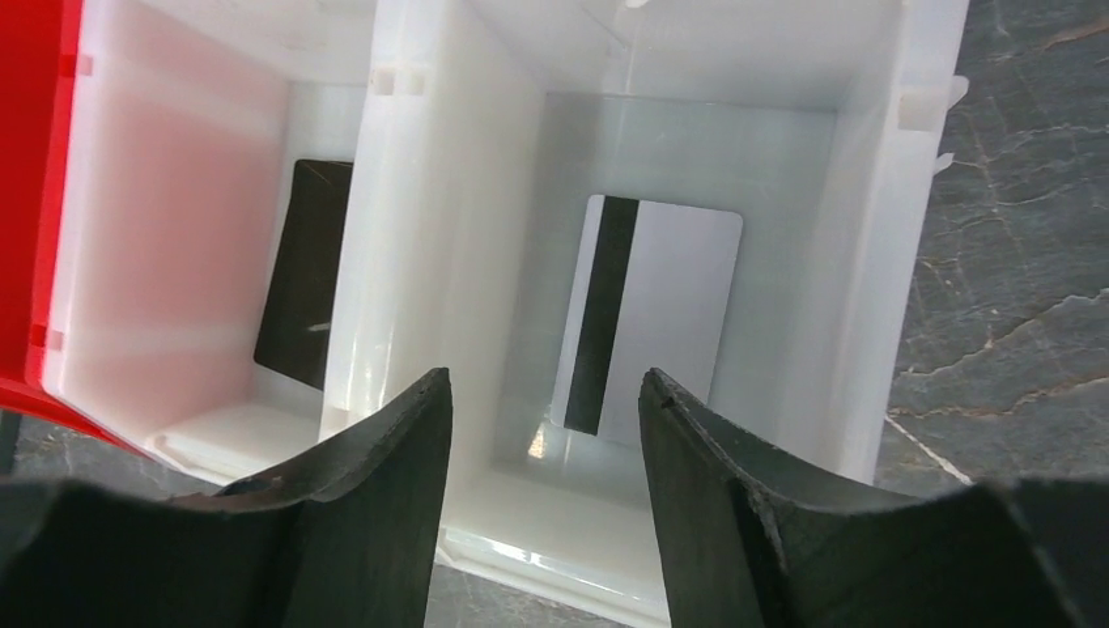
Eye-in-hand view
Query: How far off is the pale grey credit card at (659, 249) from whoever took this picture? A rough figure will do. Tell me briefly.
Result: Measured from the camera, the pale grey credit card at (659, 249) is 198 millimeters away.
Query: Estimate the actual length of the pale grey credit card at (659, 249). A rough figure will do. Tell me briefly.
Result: Measured end to end, the pale grey credit card at (659, 249) is approximately 86 millimeters.
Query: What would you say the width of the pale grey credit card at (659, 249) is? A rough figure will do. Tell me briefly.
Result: The width of the pale grey credit card at (659, 249) is 54 millimeters.
